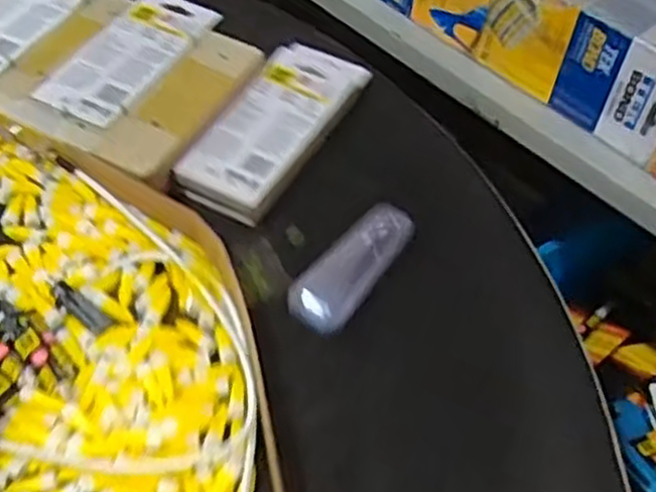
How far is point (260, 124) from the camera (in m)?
0.60
